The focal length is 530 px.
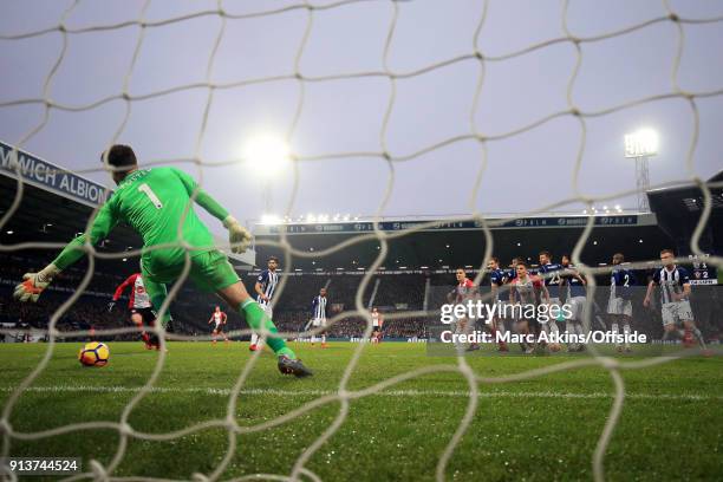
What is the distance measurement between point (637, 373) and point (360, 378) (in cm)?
284

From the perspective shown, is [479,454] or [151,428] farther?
[151,428]

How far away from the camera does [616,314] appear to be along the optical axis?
374 inches

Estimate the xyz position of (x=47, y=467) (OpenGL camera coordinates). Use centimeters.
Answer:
(-126, -91, -213)

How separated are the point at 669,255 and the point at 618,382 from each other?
7573mm

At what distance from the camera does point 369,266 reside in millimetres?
34719

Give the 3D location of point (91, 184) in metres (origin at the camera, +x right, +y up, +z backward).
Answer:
(-8.59, 1.79, -16.83)

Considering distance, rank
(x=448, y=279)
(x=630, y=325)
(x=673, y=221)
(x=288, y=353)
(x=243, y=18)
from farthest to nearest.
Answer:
(x=448, y=279) > (x=673, y=221) > (x=630, y=325) > (x=288, y=353) > (x=243, y=18)

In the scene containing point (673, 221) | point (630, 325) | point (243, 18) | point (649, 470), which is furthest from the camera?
point (673, 221)

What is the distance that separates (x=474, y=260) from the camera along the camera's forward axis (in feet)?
105

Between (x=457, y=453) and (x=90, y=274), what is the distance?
1.81 m

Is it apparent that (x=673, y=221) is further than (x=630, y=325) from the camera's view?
Yes

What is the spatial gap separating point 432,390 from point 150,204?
249cm

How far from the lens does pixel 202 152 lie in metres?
2.44

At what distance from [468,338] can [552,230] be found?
652 inches

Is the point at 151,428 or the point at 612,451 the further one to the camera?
the point at 151,428

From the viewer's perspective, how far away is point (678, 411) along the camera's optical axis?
3291mm

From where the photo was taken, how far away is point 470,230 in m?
25.4

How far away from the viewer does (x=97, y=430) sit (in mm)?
2648

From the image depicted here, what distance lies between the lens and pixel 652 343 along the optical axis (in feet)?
31.6

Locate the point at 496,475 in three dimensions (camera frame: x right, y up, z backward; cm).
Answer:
(52, -90, -204)

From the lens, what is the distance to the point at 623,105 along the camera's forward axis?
1817 mm

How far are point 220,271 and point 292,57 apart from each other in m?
1.60
